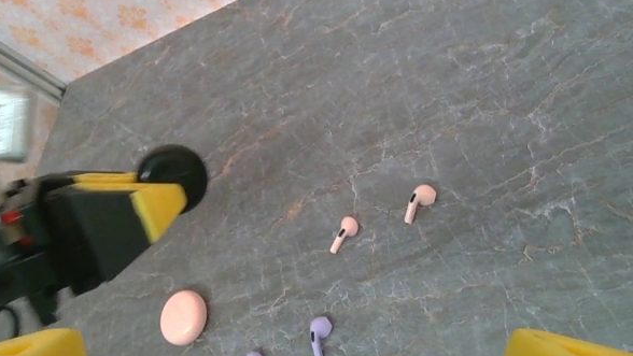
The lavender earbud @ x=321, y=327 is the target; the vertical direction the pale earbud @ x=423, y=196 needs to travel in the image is down.
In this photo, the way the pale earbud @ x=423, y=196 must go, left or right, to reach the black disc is left.
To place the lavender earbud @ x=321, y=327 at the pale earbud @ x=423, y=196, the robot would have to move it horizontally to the right in the image.
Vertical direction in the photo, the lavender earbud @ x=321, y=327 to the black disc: up.
